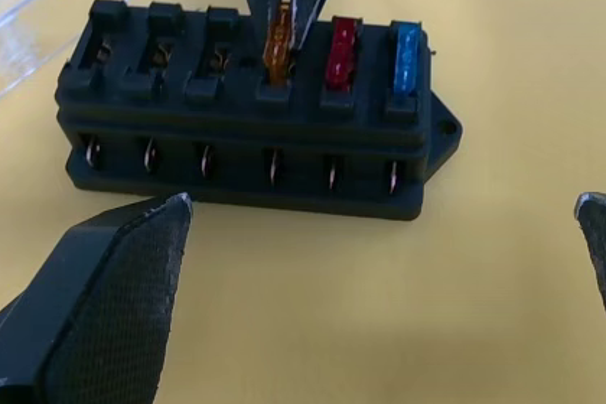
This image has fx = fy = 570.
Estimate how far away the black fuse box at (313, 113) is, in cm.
14.3
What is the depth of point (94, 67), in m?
0.138
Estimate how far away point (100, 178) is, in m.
0.146
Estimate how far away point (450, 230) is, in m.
0.142
